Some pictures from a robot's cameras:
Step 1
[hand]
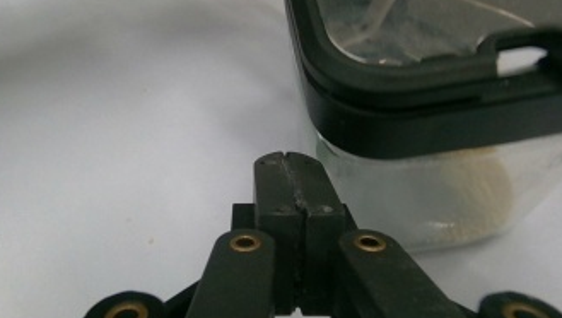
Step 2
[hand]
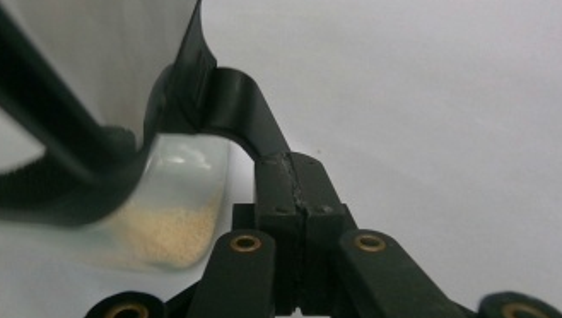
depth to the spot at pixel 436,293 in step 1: 6 centimetres
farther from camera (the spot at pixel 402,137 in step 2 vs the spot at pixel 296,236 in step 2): The spot at pixel 402,137 in step 2
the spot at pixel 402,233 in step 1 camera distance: 14 centimetres
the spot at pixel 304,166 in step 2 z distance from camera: 10 centimetres
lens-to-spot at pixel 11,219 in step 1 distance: 16 centimetres
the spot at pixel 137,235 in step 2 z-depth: 16 centimetres
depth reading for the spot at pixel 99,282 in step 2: 15 centimetres
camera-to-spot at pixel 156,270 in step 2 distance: 15 centimetres
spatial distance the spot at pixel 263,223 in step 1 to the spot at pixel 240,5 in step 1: 19 centimetres
